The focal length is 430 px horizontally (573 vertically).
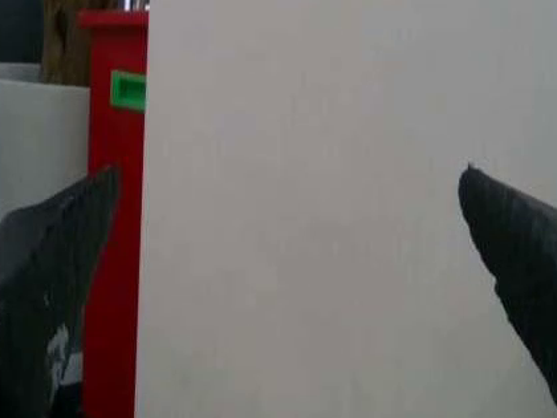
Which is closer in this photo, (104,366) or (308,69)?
(308,69)

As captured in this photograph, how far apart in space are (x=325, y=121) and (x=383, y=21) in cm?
8.5

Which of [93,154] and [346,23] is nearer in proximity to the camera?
[346,23]

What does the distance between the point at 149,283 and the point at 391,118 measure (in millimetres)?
286

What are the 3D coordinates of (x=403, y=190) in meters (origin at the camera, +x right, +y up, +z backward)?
(0.117, 0.013, -0.411)

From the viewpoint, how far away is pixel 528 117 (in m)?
0.382

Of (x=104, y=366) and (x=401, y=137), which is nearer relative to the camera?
(x=401, y=137)

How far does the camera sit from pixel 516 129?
385 mm

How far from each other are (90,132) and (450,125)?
1.611 feet

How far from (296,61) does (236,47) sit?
0.061 m

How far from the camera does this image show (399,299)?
425 mm

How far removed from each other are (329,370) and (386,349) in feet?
0.193

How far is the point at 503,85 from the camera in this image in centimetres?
38.2

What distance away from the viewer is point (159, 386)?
48.8 centimetres

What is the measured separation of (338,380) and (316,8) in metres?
0.275

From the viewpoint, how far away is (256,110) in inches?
16.75

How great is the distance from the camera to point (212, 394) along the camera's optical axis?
47.6 cm

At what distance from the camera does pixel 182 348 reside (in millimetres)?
476

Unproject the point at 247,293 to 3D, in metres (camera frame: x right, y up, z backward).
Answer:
(-0.033, -0.066, -0.453)

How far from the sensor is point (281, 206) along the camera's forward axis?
43.5cm

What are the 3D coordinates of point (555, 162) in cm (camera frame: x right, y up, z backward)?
(23.8, 3.0, -38.3)
